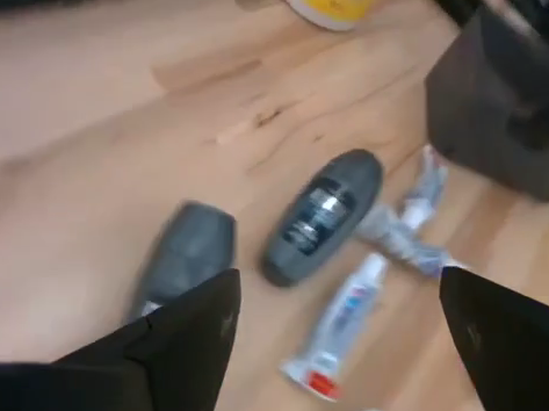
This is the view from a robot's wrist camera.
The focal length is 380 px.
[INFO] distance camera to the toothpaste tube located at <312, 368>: 22.7 centimeters.
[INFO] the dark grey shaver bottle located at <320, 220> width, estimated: 4.2 centimeters.
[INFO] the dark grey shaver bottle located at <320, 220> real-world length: 11.3 centimeters.
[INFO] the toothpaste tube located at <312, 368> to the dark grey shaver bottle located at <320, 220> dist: 9.0 centimeters.
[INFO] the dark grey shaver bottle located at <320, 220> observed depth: 23.5 centimeters.
